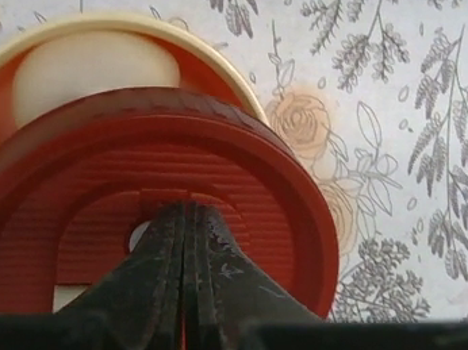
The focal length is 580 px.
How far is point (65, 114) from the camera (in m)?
0.14
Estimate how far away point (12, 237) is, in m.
0.14
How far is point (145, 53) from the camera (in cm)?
19.1
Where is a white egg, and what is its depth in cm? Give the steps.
Pixel: (85, 64)
Endpoints: (12, 88), (166, 50)
Size in pixels = sqrt((166 - 12)**2 + (88 - 50)**2) = 159 px
Real size ~ 5.1 cm
Distance from the camera = focal length * real size / size in pixels = 580 * 5.1 / 159 = 18.6 cm
